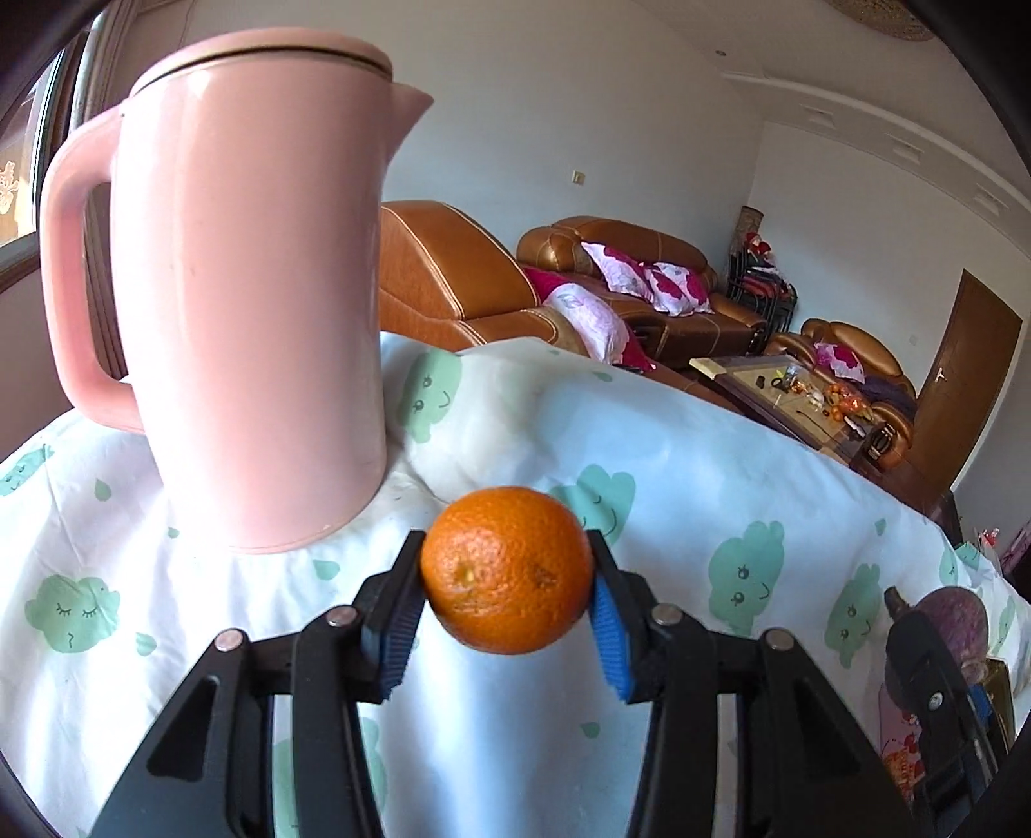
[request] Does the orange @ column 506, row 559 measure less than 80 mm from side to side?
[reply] Yep.
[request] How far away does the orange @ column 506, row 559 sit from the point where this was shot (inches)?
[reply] About 3.5 in.
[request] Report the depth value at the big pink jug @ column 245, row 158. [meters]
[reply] About 0.075 m.
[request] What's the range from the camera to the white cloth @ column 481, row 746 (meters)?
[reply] About 0.100 m.
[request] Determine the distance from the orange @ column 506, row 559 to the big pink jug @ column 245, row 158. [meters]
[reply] About 0.135 m.
